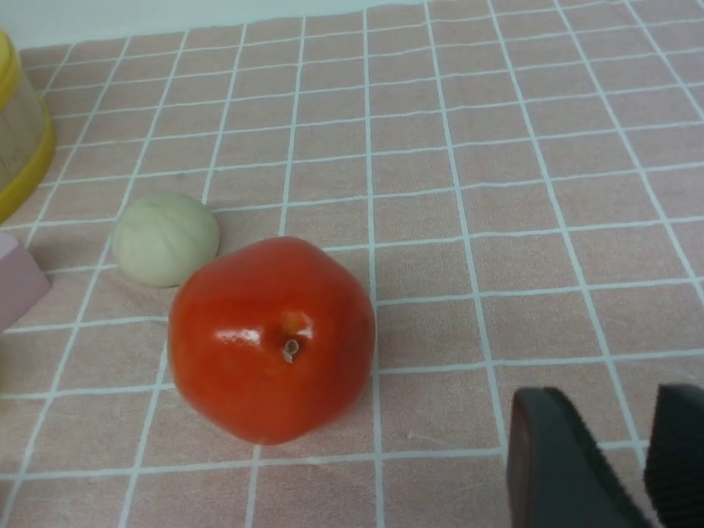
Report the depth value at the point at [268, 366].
Relative to the camera, the point at [268, 366] sits at a depth of 22.5cm.

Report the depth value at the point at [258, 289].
Relative to the camera, the point at [258, 289] sits at a depth of 23.4cm.

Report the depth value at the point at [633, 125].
Relative to the camera, the point at [633, 125] sits at a depth of 38.8cm.

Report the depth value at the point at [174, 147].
Relative to the camera, the point at [174, 147] sits at a depth of 43.3cm.

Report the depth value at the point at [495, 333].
Relative to the camera, the point at [495, 333] sits at a depth of 29.6cm.

